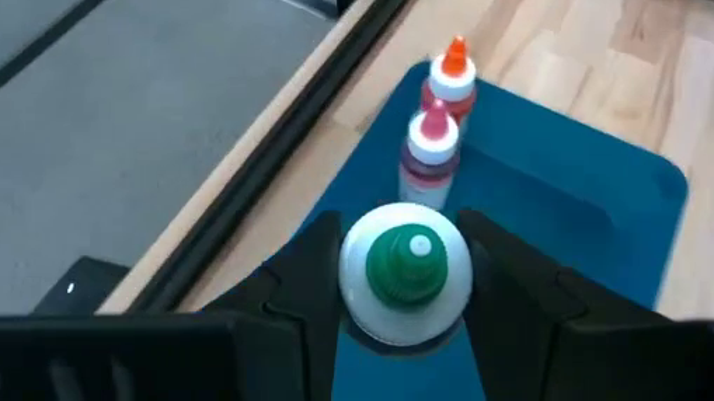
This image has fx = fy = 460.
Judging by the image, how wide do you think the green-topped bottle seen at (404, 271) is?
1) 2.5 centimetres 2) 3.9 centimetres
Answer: 1
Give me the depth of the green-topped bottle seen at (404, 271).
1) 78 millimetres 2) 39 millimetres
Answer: 1
